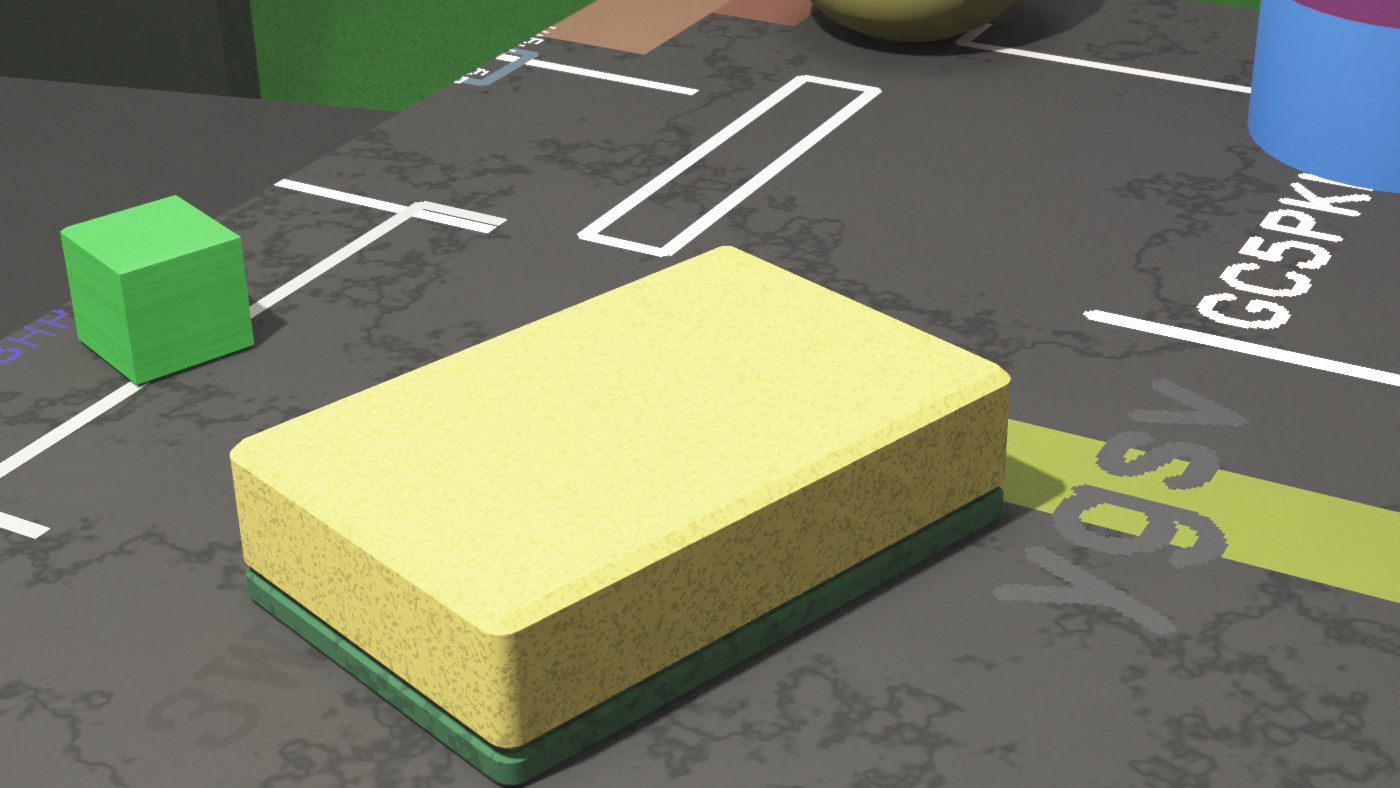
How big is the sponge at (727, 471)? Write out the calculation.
Real size: about 12.6 cm
Edges: (309, 640), (996, 364)
Apparent size = sqrt((996 - 309)^2 + (640 - 364)^2) = 740 px
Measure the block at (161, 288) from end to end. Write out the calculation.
Real size: about 3.8 cm
Edges: (74, 314), (243, 265)
Apparent size = sqrt((243 - 74)^2 + (314 - 265)^2) = 176 px
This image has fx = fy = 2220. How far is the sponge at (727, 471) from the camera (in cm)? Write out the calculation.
Distance from the camera = focal length * real size / apparent size = 2220 * 12.6 / 740 = 37.8 cm
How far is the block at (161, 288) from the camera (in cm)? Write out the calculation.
Distance from the camera = focal length * real size / apparent size = 2220 * 3.8 / 176 = 47.9 cm
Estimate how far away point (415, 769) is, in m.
0.34
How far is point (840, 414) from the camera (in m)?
0.37
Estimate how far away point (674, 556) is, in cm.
33.9
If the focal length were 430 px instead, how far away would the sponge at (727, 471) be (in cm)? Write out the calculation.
Distance from the camera = focal length * real size / apparent size = 430 * 12.6 / 740 = 7.3 cm
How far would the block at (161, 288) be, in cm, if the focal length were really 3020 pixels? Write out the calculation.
Distance from the camera = focal length * real size / apparent size = 3020 * 3.8 / 176 = 65.2 cm
